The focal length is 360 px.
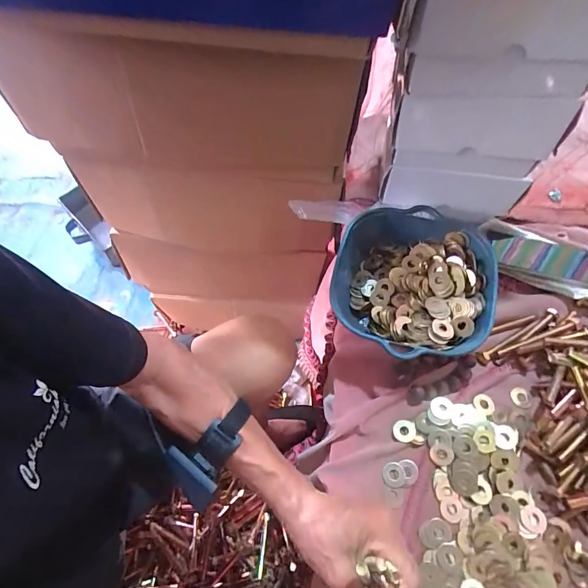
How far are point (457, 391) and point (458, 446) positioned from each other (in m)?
0.064

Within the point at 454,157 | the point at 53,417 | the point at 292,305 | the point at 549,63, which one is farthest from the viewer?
the point at 292,305

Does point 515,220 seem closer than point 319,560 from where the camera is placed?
No

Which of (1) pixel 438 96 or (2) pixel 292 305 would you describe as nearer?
(1) pixel 438 96

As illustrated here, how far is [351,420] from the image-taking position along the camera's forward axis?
0.419 meters

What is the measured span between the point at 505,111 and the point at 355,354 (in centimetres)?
31.6

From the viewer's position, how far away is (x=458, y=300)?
0.423 m

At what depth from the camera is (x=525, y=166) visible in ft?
1.400

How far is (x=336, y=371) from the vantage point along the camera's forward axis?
1.545 feet

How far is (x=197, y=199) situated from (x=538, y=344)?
48.8 cm

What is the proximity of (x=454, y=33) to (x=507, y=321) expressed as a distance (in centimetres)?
33.8

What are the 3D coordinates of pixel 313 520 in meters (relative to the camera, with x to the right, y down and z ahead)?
(0.018, 0.211, 0.331)

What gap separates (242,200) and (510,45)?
1.136 ft

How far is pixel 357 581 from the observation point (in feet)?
0.987

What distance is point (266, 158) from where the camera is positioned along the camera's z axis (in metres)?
0.437

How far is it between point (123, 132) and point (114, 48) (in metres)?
0.111

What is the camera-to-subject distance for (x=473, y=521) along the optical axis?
1.225 ft

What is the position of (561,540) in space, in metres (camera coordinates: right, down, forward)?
(0.274, 0.254, 0.365)

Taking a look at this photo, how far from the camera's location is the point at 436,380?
435mm

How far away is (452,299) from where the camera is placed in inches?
16.74

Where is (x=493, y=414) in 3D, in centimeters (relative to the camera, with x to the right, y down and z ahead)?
(23.1, 14.0, 41.3)

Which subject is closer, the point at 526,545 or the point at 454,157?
the point at 526,545

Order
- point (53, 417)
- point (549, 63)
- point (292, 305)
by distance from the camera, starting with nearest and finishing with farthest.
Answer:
point (53, 417) → point (549, 63) → point (292, 305)
